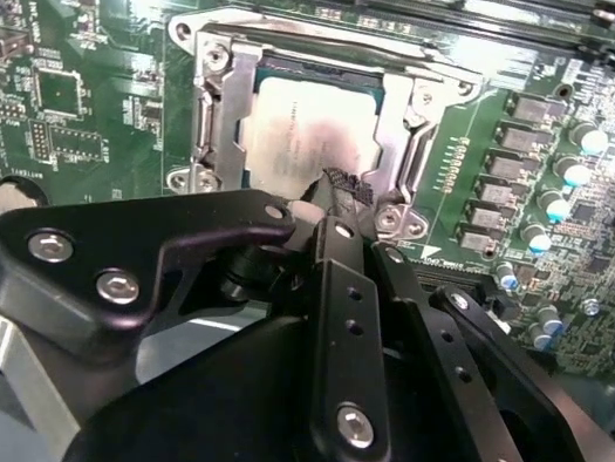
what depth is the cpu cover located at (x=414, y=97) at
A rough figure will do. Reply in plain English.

About 149 millimetres.

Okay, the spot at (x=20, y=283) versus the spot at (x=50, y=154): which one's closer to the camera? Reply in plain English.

The spot at (x=20, y=283).

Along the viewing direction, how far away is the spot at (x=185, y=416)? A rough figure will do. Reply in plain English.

It's 61 millimetres away.

